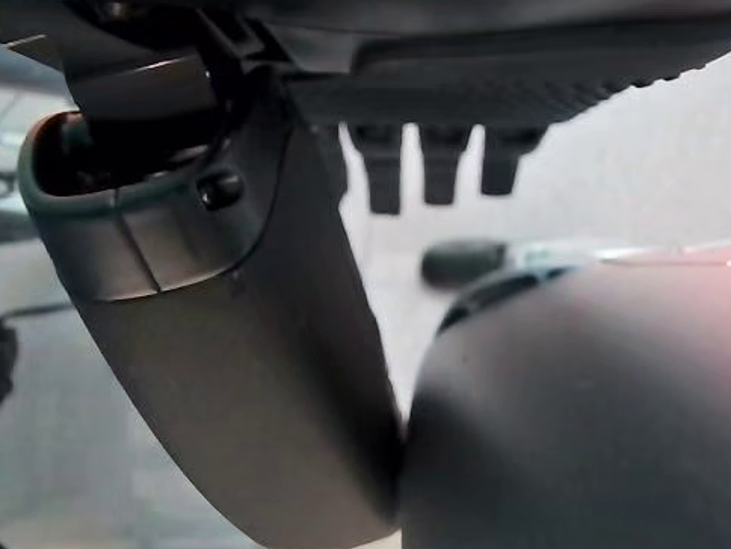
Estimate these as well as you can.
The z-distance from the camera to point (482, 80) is 65 mm.
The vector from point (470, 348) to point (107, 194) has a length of 77 mm.
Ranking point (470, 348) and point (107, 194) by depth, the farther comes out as point (470, 348).
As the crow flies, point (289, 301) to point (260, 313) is 4 mm.
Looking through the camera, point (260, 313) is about 63 mm away.
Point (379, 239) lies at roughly 572 mm from the camera.
